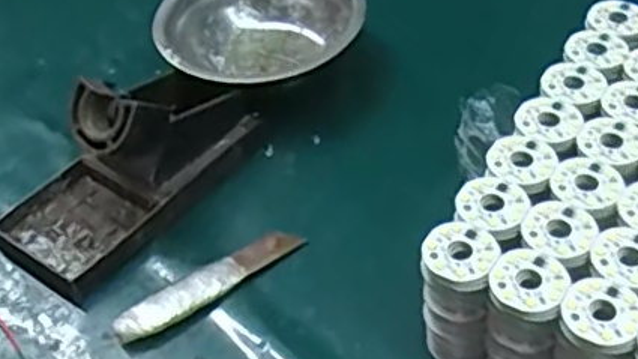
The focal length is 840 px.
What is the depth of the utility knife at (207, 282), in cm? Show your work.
Opposite edges: (115, 337), (296, 235)
Actual size across the line of sight ≈ 10.6 cm
Size in pixels = sqrt((296 - 115)^2 + (337 - 235)^2) = 208 px
Distance = focal length * actual size / size in pixels = 840 * 10.6 / 208 = 42.8 cm
